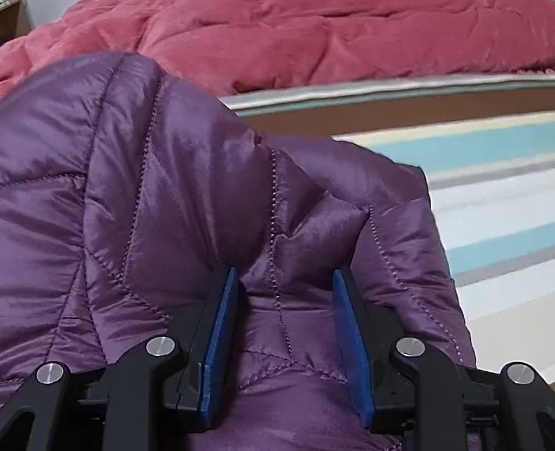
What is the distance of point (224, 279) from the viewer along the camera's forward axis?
0.106 meters

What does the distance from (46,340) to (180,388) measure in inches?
2.38

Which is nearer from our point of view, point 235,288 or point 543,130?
point 235,288

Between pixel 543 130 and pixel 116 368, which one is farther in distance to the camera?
pixel 543 130

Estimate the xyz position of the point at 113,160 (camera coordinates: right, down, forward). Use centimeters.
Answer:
(-5.5, -2.1, 11.6)

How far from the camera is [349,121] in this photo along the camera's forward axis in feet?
0.963

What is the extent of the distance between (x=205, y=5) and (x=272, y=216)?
2.270 ft

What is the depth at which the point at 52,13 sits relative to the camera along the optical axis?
1.871 m

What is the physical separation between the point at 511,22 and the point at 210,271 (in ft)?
2.324

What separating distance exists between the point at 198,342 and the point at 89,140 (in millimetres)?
82

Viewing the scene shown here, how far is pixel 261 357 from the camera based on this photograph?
0.102 metres

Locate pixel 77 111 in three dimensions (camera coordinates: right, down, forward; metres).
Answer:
(-0.076, -0.041, 0.122)

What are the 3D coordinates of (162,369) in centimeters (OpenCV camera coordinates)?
(-2.4, 3.0, 7.1)

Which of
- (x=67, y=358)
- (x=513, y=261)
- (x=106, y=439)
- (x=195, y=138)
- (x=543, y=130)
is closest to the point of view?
(x=106, y=439)

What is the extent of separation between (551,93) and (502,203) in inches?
8.12

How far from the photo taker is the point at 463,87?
1.038 feet

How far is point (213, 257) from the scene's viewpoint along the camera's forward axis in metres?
0.117

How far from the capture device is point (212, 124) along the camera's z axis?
12.6 centimetres

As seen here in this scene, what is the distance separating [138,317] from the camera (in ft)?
0.352

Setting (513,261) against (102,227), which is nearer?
(102,227)

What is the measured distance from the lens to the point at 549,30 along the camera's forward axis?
46.9 centimetres

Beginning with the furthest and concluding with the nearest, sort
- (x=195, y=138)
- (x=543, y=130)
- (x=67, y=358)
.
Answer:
(x=543, y=130) > (x=195, y=138) > (x=67, y=358)

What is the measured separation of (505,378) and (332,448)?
4.3 cm
